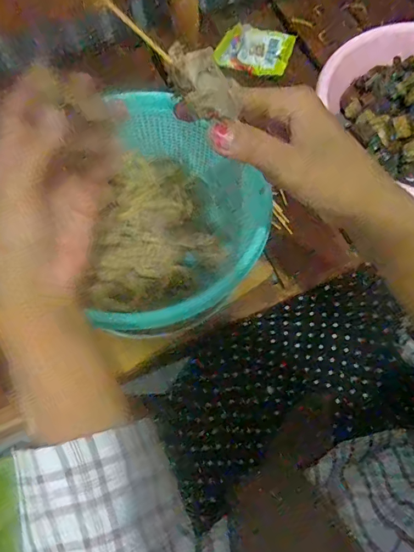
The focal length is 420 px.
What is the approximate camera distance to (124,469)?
0.288 m

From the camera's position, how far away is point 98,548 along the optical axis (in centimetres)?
27.0

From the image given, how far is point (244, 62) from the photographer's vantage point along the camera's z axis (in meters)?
0.603

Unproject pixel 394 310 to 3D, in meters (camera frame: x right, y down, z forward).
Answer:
(0.157, 0.029, 0.354)

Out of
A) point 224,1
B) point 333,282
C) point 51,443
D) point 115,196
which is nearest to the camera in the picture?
point 51,443

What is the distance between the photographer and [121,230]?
41.3 centimetres

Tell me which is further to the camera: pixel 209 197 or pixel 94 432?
pixel 209 197

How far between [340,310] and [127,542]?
9.59 inches

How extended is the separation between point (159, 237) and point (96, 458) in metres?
0.214

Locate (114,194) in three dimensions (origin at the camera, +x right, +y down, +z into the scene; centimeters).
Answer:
(-9.1, -8.0, 41.5)

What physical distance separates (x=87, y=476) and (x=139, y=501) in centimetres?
4.2

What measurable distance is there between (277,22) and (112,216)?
37.5cm

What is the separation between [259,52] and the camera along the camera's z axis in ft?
1.947

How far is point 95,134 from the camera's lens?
0.406 m

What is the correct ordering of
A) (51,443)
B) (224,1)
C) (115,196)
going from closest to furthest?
(51,443)
(115,196)
(224,1)

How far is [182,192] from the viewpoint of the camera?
43.5cm

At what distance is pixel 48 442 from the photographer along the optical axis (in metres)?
0.273

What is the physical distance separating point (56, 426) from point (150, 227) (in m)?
0.209

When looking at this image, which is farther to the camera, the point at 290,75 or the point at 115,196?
the point at 290,75

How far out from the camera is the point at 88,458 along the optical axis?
0.277m

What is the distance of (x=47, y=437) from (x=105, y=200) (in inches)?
8.86

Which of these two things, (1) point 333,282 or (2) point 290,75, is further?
(2) point 290,75

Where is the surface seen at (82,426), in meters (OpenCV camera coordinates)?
(-0.082, 0.099, 0.279)
